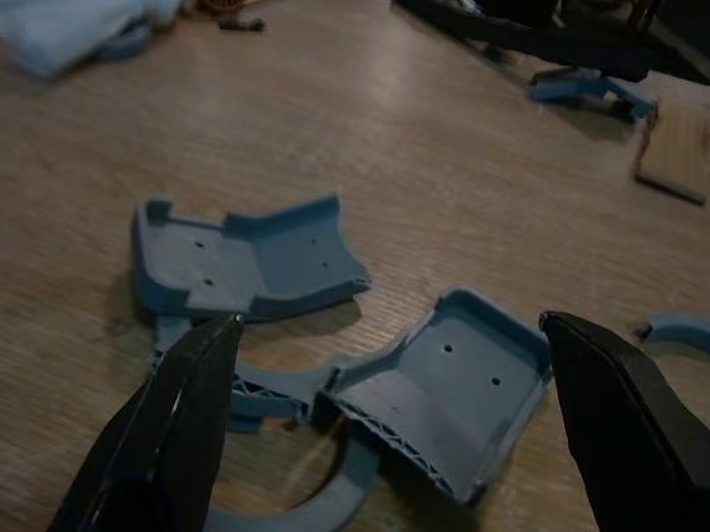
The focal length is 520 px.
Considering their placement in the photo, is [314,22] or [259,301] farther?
[314,22]

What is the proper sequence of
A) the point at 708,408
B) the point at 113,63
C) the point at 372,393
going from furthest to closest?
the point at 113,63, the point at 708,408, the point at 372,393

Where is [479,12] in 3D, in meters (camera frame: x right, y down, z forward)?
(0.101, -0.208, 0.420)

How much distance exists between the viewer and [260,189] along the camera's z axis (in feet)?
0.764

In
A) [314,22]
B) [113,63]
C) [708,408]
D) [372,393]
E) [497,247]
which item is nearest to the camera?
[372,393]

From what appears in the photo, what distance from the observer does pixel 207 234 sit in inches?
7.48

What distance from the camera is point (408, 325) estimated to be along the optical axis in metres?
0.189

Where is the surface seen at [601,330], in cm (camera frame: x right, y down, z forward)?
(4.6, 1.2, 9.7)

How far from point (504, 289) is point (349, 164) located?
101mm

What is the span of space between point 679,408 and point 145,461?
2.92 inches

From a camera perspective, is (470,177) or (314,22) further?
(314,22)

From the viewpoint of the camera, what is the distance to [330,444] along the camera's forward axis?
150 mm

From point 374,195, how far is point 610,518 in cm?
18.3

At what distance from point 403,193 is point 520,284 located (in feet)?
0.232

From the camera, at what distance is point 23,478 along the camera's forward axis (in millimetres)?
130

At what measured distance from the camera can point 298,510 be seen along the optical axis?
12.8 cm

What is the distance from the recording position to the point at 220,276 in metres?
0.173

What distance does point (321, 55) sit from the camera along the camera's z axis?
358 mm

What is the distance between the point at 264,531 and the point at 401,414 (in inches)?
1.77

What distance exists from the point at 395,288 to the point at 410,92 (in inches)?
7.25

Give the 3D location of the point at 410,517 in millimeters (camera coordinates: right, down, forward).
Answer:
(15, 67, 139)

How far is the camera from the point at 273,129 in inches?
10.76

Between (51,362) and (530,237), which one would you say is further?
(530,237)
